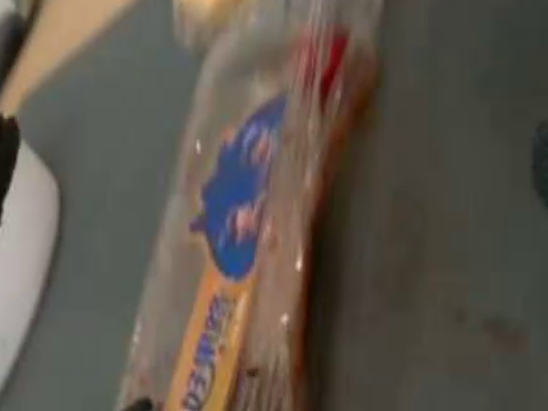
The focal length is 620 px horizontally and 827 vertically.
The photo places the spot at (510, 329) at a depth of 19.7 cm.
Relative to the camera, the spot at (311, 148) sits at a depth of 24.2 cm.
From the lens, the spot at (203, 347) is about 23.7 cm away.
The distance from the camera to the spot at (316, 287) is 25.7 cm.
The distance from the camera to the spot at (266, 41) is 29.8 cm.
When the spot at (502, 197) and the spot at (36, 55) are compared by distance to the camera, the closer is the spot at (502, 197).
